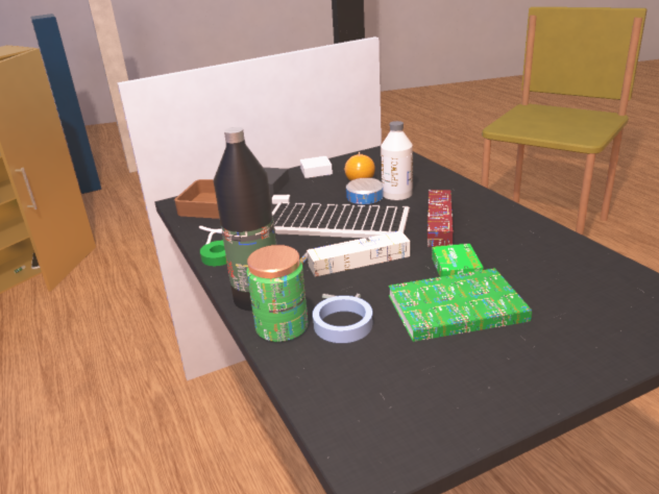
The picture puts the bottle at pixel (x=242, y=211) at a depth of 0.94 metres.
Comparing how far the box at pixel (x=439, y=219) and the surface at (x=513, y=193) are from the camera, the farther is the surface at (x=513, y=193).
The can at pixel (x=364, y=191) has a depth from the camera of 1.36 metres.
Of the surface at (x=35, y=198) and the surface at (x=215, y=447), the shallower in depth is the surface at (x=215, y=447).
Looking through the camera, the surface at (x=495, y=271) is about 1.06 metres away.
